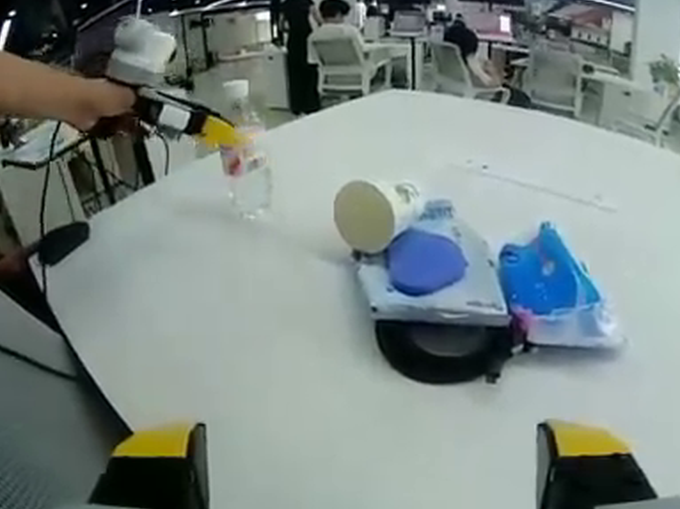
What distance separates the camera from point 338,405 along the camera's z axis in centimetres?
24.8

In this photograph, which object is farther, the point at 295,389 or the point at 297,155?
the point at 297,155

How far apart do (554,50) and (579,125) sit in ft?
7.371

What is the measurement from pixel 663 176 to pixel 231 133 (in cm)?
81.7

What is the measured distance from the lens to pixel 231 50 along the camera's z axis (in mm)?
4962

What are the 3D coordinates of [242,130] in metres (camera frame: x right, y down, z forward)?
(-0.117, -0.147, 0.418)

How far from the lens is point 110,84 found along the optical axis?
12.55 inches

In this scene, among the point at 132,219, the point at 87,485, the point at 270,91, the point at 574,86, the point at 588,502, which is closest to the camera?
the point at 588,502

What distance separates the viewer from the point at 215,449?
8.69 inches

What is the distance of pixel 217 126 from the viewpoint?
14.77 inches

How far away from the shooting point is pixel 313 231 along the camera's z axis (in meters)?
0.445

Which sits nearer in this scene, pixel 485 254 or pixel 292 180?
pixel 485 254

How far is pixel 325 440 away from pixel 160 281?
0.268 metres

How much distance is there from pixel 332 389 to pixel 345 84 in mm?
3026

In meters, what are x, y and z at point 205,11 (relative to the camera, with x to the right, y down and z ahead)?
(-2.179, -3.793, 4.690)

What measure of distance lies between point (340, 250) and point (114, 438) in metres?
0.293

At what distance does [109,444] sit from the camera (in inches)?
8.85

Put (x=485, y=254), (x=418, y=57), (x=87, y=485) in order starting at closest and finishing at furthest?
(x=87, y=485) < (x=485, y=254) < (x=418, y=57)

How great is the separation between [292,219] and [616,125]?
292.1 centimetres

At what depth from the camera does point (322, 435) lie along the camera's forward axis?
0.750ft

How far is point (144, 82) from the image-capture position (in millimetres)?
332

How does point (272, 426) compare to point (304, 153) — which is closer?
point (272, 426)

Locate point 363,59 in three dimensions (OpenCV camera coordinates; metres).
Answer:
(0.159, -1.553, 2.687)
